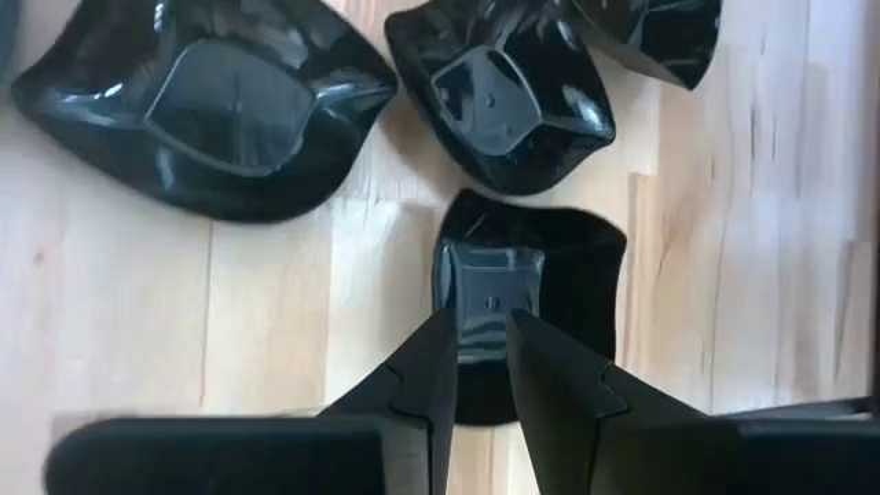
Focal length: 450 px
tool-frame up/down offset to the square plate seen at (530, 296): down by 3.2 cm
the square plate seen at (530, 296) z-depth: 19.2 cm
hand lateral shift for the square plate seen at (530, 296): right by 2.7 cm
